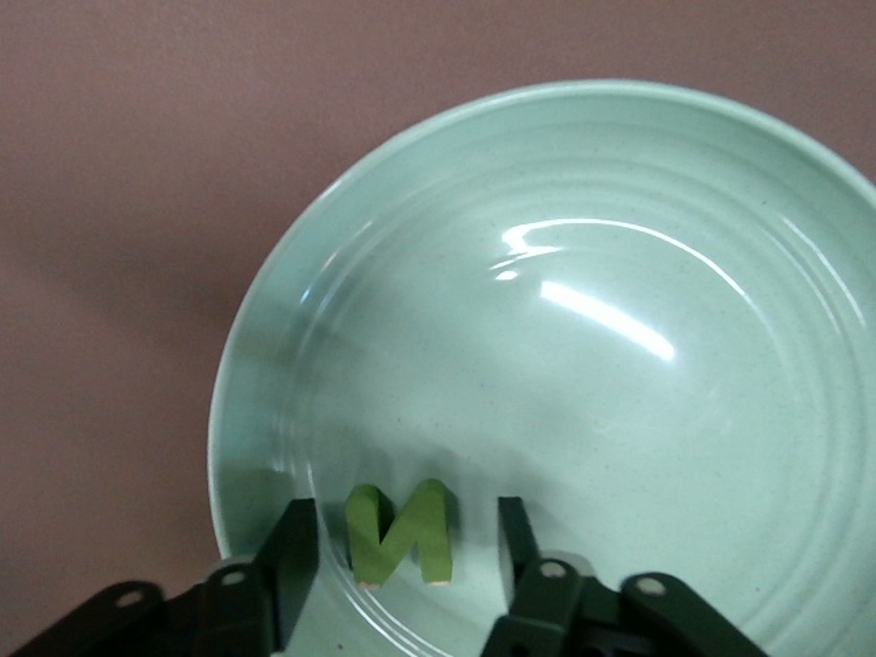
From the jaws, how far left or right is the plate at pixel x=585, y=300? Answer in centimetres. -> 5.2 centimetres right.
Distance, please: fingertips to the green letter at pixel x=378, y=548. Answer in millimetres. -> Approximately 13 millimetres.
